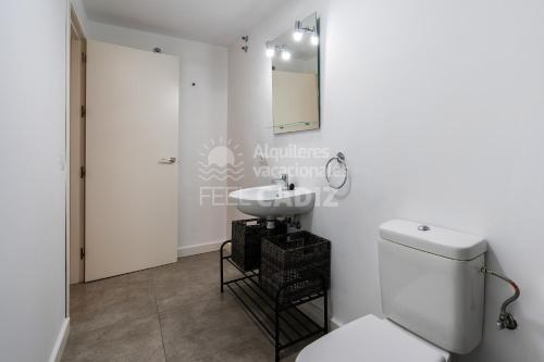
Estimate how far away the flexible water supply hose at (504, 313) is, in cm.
97.8
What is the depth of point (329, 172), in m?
1.708
